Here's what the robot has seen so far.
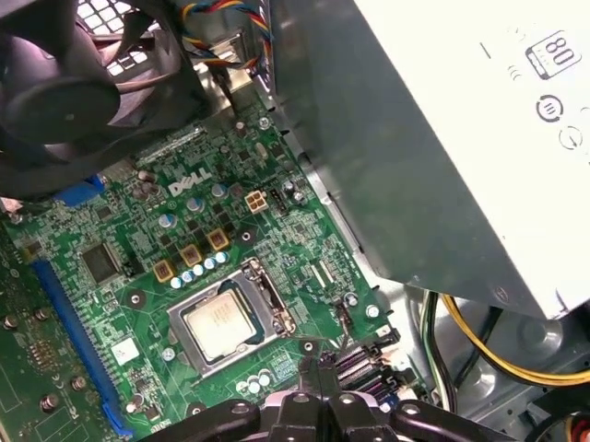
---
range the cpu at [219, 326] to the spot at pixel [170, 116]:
0.117 metres
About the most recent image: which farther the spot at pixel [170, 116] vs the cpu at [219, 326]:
the cpu at [219, 326]
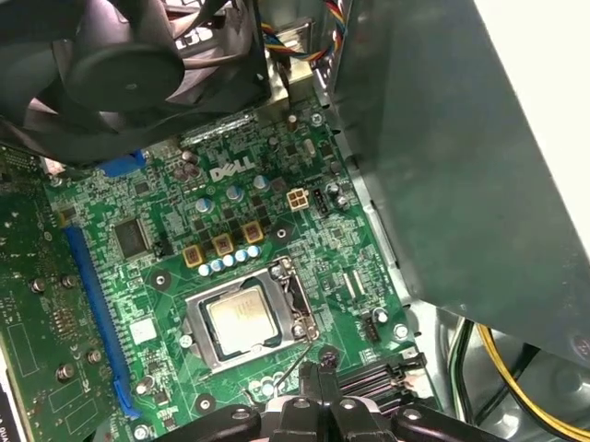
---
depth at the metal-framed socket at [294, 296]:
0.208 metres
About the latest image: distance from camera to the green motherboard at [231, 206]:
0.214 metres
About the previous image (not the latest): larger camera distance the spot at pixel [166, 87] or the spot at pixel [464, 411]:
the spot at pixel [464, 411]
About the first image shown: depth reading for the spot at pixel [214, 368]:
0.210 metres
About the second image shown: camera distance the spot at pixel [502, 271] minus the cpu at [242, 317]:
-0.099 metres
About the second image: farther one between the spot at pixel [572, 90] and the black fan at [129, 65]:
the black fan at [129, 65]
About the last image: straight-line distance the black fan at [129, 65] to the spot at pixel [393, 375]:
0.188 metres
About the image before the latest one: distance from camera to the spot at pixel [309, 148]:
0.214 metres
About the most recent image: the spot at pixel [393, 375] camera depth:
0.197 metres
